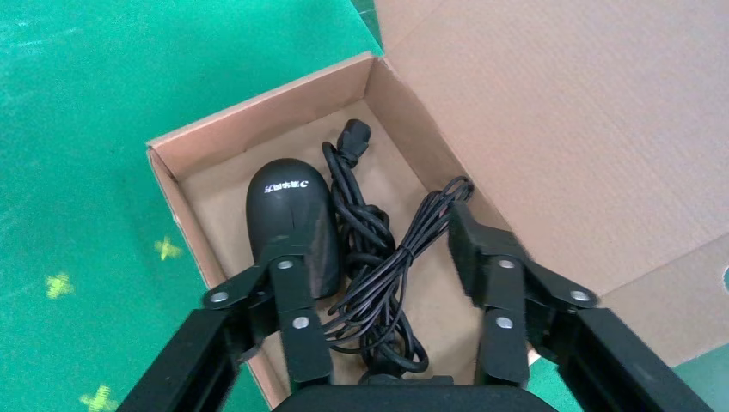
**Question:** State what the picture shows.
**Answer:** A black two-fingered gripper is held over an open cardboard box containing a black computer mouse and bundled black cables.

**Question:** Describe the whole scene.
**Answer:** An open brown cardboard box sits on a green surface with a few yellow marks on it. Inside the box are a black computer mouse and bundled black cables. The black fingers of a gripper reach in from the bottom of the view.

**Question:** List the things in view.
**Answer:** Open cardboard box, black mouse, black cables, gripper, green surface

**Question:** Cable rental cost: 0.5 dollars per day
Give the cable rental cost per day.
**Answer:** The cable rental cost is 0.5 dollars per day.

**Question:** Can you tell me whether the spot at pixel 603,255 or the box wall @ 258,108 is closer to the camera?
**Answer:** That would be the spot at pixel 603,255.

